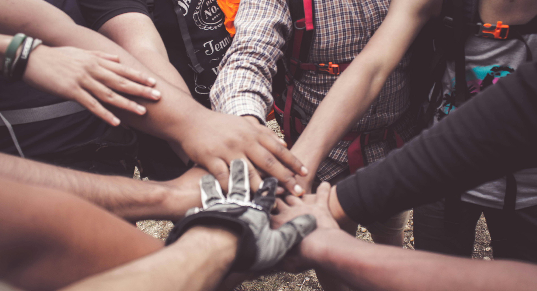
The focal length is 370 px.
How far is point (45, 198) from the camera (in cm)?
30.1
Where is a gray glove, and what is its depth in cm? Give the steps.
Pixel: (245, 219)
Edge pixels: (201, 197), (297, 243)
Span in pixels = √((297 - 201)² + (243 - 197)²) = 106 px
Real span ≈ 12.0 cm
Distance from the camera = focal length · real span / span in pixels = 370 · 12.0 / 106 = 41.9 cm
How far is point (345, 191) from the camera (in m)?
0.48
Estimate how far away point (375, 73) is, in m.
0.59
